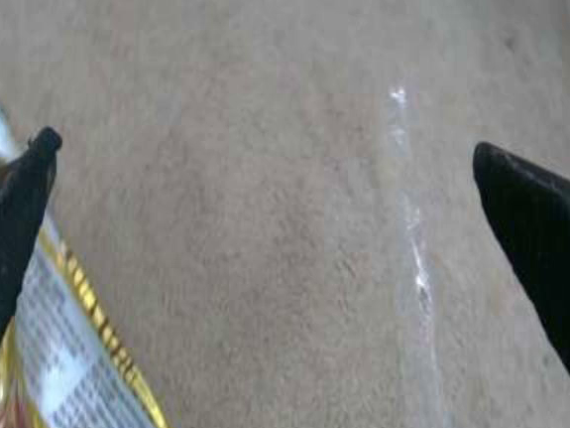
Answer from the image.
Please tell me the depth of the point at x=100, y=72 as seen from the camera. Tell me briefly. 9 in from the camera.
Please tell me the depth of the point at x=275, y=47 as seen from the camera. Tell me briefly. 11 in from the camera.
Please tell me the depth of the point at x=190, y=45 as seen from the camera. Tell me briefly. 10 in from the camera.
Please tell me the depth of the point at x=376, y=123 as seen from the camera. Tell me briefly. 12 in from the camera.
